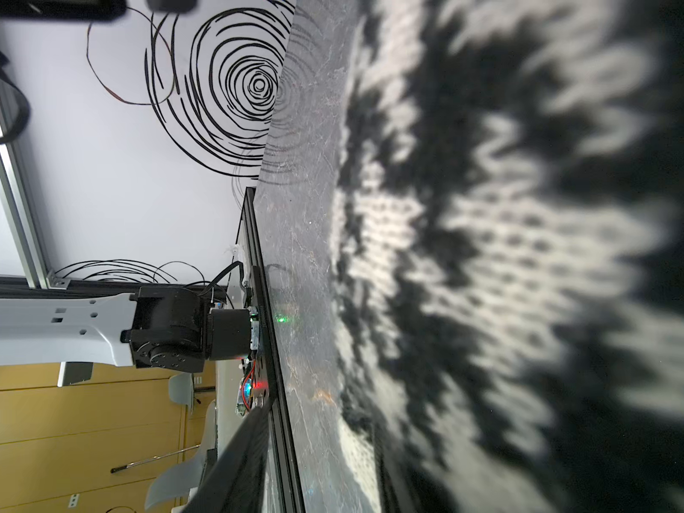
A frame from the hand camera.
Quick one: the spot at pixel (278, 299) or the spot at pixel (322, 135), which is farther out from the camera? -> the spot at pixel (278, 299)
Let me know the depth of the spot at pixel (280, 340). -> 0.335m
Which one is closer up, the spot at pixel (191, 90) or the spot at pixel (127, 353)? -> the spot at pixel (127, 353)
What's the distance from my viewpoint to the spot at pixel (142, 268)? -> 0.653m
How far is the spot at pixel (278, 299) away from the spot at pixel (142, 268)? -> 0.500m
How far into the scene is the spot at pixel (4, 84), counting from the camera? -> 0.393m
